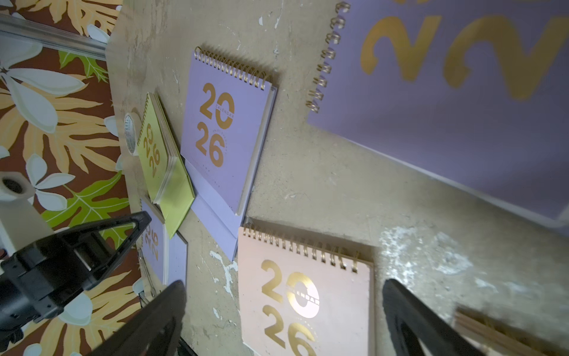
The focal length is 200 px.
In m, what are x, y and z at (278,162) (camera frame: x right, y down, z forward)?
(-0.005, -0.014, 0.200)

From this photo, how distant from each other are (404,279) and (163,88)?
0.42 metres

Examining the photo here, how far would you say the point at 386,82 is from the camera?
0.12 metres

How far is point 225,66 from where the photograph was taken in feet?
0.73

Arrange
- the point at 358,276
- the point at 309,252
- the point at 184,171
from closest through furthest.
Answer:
the point at 358,276 < the point at 309,252 < the point at 184,171

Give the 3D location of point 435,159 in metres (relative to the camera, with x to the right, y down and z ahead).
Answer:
(0.082, -0.009, 0.108)

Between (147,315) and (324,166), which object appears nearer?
(147,315)

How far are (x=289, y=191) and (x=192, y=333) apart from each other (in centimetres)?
40.1

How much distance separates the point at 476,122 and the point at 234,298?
312mm

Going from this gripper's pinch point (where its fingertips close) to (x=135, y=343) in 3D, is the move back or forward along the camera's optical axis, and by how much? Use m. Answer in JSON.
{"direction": "back", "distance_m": 0.031}

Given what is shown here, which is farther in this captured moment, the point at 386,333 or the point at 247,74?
the point at 247,74

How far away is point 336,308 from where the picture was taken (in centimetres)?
16.0

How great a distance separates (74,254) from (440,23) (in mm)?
364

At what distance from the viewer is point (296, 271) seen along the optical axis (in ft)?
0.59

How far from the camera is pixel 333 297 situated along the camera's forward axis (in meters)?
0.16

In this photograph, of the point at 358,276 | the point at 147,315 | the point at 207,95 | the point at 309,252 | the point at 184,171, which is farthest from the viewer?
the point at 184,171

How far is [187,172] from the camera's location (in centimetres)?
32.9

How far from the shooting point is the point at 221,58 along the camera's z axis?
235 mm

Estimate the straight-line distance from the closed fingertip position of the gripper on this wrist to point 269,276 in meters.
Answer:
0.12

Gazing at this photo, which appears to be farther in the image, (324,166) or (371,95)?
(324,166)

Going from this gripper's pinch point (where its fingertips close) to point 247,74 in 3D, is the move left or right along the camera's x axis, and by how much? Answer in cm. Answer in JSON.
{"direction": "left", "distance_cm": 3.6}

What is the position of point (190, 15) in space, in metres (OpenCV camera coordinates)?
(-0.126, -0.204, 0.270)

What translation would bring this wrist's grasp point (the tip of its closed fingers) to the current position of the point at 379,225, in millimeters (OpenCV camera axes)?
(69, -18, 49)

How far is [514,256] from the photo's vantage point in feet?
0.34

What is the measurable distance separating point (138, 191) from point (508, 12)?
0.66 metres

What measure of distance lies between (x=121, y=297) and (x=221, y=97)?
0.74 m

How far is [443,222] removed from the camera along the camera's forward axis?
121mm
